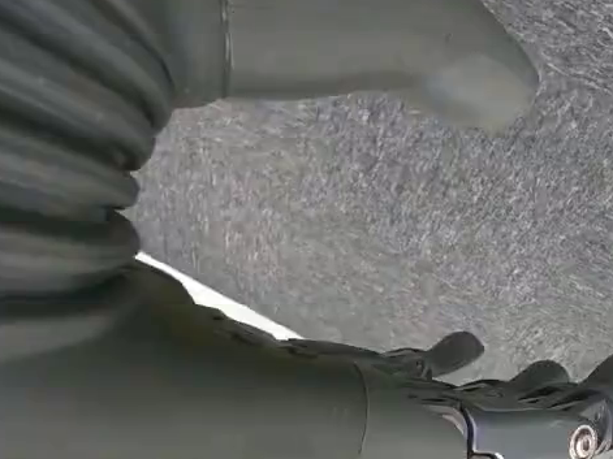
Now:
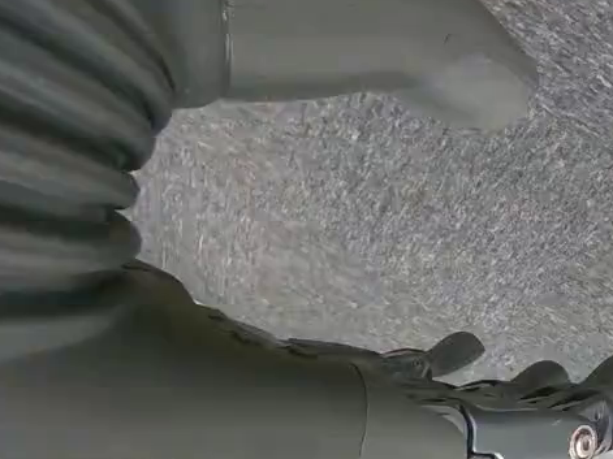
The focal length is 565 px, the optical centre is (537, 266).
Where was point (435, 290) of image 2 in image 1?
[458, 267]
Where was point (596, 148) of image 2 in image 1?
[608, 105]
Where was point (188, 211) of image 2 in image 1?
[212, 209]
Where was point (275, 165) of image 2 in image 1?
[290, 154]
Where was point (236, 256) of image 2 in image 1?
[262, 250]
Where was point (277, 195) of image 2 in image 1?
[295, 185]
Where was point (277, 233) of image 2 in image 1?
[299, 223]
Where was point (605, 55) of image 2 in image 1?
[609, 5]
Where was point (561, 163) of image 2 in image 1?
[573, 124]
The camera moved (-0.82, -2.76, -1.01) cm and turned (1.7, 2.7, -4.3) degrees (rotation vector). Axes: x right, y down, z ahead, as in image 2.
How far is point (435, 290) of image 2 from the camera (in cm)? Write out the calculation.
In image 1: (458, 267)
Lens distortion: small
Without the rotation = (458, 267) rotated by (-1.7, -2.7, 4.3) degrees = (430, 277)
Disparity in y = 277 - 290 = -13 px
Pixels from centre = 277 - 266 = 11 px
Depth = (focal length × move down - pixels from centre × move ahead) / disparity = (565 × (-2.76) - 11 × (-1.01)) / (-13) = (-1559.4 - (-11.11)) / (-13) = -1548.29 / (-13) = 119.1 cm
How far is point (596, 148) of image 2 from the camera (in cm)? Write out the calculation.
In image 1: (608, 105)
Lens distortion: small
Without the rotation = (608, 105) rotated by (-1.7, -2.7, 4.3) degrees = (592, 128)
Disparity in y = 128 - 148 = -20 px
Pixels from centre = 128 - 266 = -138 px
Depth = (focal length × move down - pixels from centre × move ahead) / disparity = (565 × (-2.76) - (-138) × (-1.01)) / (-20) = (-1559.4 - 139.38) / (-20) = -1698.78 / (-20) = 84.9 cm
